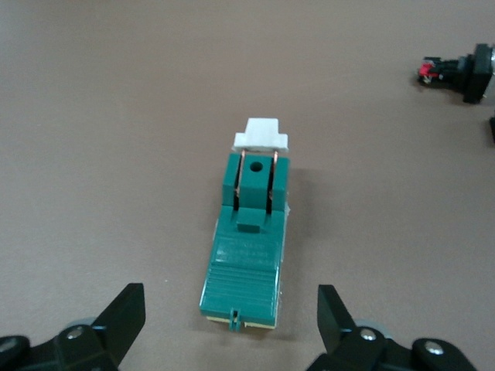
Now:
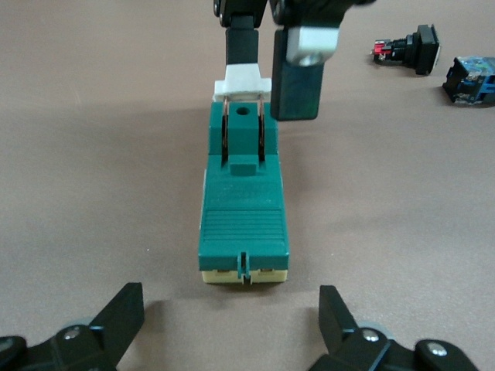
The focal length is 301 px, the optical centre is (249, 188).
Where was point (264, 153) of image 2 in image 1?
[271, 208]
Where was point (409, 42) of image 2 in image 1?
[460, 66]
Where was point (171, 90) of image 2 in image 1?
[205, 108]
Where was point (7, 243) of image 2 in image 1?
[61, 258]
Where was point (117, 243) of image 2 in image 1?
[142, 271]
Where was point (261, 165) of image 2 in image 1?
[267, 221]
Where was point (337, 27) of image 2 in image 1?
moved
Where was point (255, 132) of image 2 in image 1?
[264, 191]
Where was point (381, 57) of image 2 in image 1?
[426, 80]
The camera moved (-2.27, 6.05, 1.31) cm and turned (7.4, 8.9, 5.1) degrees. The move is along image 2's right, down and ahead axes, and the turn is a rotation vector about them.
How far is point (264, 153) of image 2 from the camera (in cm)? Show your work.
In image 1: (271, 208)
Lens distortion: small
Without the rotation = (271, 208) rotated by (-7.4, -8.9, -5.1) degrees = (228, 248)
Disparity in y = 248 - 153 = 95 px
Pixels from centre = 248 - 188 = 60 px
Depth = (focal length × move down - pixels from centre × move ahead) / disparity = (301 × 6.05 - 60 × 1.31) / 95 = (1821.05 - 78.6) / 95 = 1742.45 / 95 = 18.3 cm
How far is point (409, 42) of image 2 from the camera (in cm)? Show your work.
In image 1: (460, 66)
Lens distortion: small
Without the rotation = (460, 66) rotated by (-7.4, -8.9, -5.1) degrees = (381, 104)
Disparity in y = 104 - 42 = 62 px
Pixels from centre = 104 - 188 = -84 px
Depth = (focal length × move down - pixels from centre × move ahead) / disparity = (301 × 6.05 - (-84) × 1.31) / 62 = (1821.05 - (-110.04)) / 62 = 1931.09 / 62 = 31.1 cm
